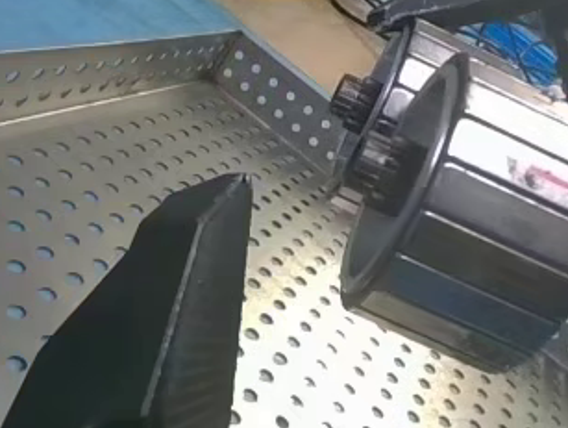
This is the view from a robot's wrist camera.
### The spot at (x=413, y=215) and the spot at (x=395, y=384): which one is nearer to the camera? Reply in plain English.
The spot at (x=413, y=215) is closer to the camera.

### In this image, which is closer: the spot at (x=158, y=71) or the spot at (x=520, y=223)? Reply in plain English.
The closer one is the spot at (x=520, y=223).

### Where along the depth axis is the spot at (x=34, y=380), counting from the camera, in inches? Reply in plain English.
About 2.7 inches.

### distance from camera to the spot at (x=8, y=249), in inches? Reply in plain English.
It's roughly 10.0 inches from the lens.

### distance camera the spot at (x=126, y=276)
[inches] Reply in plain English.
Close to 3.1 inches.

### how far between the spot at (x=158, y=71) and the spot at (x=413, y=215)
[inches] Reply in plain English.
About 13.1 inches apart.

